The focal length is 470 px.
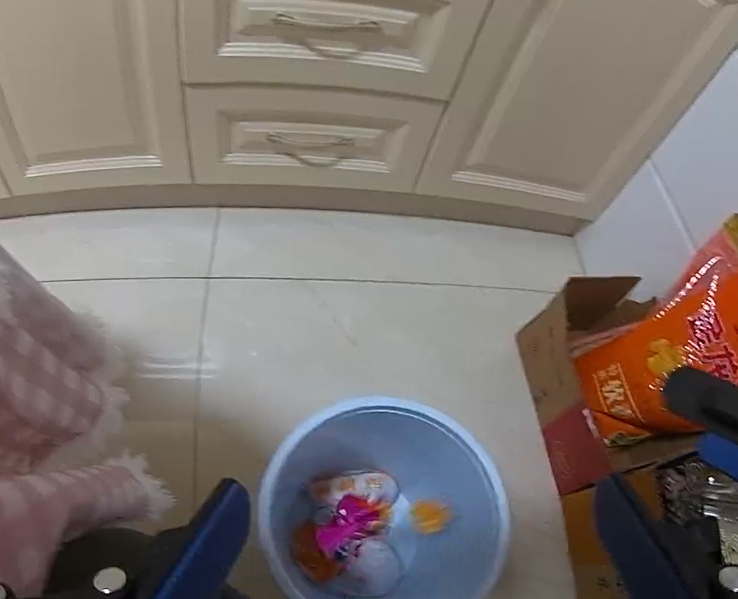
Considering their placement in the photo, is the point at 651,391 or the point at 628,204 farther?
the point at 628,204

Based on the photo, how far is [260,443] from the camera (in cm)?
68.5

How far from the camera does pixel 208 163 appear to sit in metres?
0.769

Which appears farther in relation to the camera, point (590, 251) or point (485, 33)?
point (590, 251)

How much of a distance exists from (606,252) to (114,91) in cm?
97.4

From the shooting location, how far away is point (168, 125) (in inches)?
26.90

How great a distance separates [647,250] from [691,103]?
0.996 ft

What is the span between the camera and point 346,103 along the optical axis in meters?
0.686

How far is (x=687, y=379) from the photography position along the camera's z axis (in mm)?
136

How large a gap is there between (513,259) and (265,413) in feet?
1.968

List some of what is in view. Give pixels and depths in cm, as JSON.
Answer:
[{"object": "pale tiled floor", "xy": [340, 318], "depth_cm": 82.0}]

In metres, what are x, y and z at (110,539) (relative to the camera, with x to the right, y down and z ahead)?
(-0.125, 0.106, 0.174)

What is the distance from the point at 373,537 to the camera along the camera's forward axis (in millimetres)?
583

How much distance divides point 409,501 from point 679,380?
54.4cm

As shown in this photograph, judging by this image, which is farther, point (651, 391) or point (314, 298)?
point (314, 298)

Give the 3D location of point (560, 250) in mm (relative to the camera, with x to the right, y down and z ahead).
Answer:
(435, -122, 1014)

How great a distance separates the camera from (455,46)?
596mm

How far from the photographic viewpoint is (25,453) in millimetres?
198
